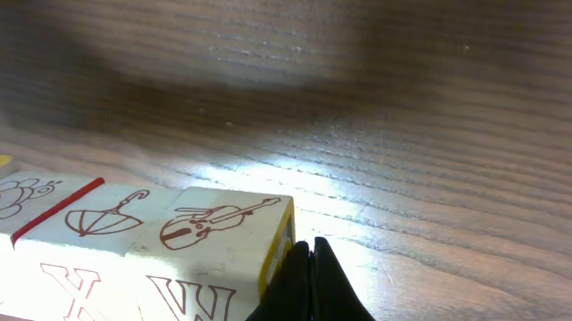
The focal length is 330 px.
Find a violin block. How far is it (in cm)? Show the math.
Position in the image: (205, 256)
Edges: (127, 259), (281, 259)
Size in the image = 281 - 127 = 154 px
Actual size: about 3.7 cm
Depth = focal length * actual size / size in the image = 330 * 3.7 / 154 = 7.9 cm
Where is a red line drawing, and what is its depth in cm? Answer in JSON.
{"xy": [229, 216], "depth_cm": 9.1}
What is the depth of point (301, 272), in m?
0.074
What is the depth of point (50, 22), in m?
0.141
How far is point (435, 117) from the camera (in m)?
0.129
